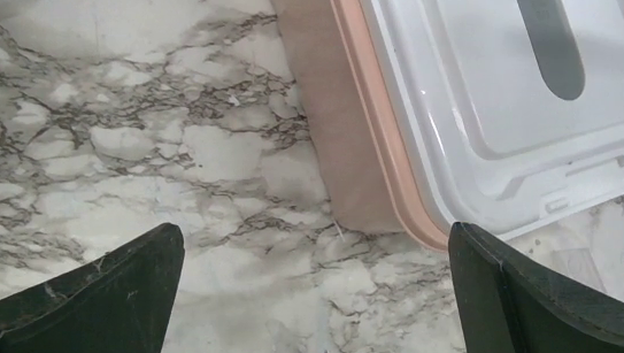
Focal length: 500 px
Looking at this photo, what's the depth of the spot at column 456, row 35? 25.6 centimetres
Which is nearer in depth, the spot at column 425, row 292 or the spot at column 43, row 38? the spot at column 43, row 38
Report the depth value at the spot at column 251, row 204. 36.1 centimetres
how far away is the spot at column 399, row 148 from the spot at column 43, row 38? 25.3 centimetres
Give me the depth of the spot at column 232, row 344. 33.8 centimetres
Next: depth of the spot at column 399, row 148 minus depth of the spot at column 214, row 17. -13.9 centimetres
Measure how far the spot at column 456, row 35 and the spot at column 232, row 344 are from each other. 24.1 centimetres
